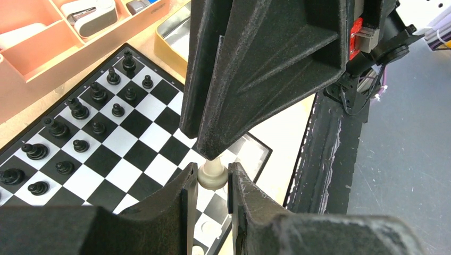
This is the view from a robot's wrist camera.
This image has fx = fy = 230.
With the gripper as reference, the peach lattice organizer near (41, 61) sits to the left.
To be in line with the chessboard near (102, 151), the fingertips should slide 15 cm to the left.
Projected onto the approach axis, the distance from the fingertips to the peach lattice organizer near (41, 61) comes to 18 cm.
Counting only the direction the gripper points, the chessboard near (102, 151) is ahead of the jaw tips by 9 cm.
